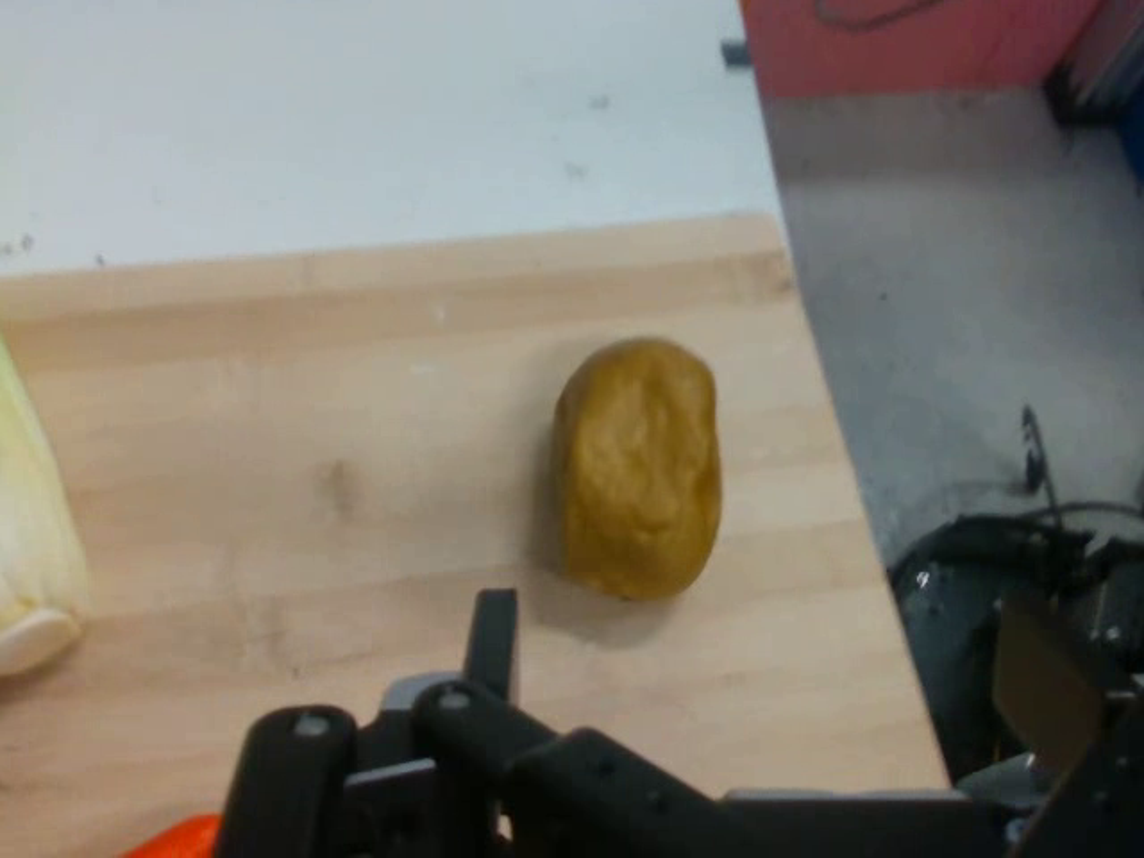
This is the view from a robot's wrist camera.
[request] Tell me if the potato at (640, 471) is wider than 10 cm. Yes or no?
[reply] no
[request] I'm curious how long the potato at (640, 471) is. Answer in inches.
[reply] It comes to about 3.6 in.
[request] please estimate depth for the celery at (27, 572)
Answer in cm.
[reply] It's 32.6 cm away.
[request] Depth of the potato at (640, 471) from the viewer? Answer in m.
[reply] Close to 0.352 m.
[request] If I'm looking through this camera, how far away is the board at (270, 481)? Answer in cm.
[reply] Looks like 38.6 cm.
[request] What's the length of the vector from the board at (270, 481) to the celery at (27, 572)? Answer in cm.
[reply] ~8.5 cm
